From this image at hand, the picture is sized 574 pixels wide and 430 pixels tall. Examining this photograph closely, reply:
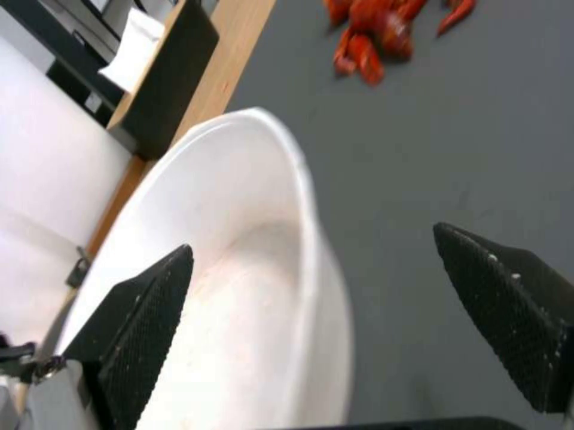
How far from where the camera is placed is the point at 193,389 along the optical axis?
10.42 inches

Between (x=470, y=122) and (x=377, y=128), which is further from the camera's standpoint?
(x=377, y=128)

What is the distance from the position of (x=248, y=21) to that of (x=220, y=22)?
0.110 m

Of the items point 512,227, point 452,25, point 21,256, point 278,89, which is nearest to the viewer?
point 512,227

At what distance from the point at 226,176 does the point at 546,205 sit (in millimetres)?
244

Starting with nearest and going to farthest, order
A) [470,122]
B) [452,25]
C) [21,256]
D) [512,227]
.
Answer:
[512,227] → [470,122] → [452,25] → [21,256]

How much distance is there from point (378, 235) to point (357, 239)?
0.054 feet

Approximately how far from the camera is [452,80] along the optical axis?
0.799 ft

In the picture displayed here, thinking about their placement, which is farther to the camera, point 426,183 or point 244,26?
point 244,26

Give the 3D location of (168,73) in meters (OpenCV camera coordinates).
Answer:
(-0.206, -0.187, 0.505)

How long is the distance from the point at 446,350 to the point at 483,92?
152mm

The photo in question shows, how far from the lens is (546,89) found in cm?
20.1

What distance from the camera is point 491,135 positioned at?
0.687 ft

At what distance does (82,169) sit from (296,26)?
41.0 cm

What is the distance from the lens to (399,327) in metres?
0.194

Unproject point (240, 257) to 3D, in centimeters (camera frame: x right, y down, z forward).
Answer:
(-4.8, 3.2, 29.8)

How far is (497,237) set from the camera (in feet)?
0.604

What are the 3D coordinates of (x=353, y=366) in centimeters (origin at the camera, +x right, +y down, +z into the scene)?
(4.6, 7.7, 19.9)

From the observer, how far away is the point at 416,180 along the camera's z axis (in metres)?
0.227

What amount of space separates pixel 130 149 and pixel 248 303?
1.311ft

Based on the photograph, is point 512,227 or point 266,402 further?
point 266,402

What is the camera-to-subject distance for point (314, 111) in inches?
12.60

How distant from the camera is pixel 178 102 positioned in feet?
1.715
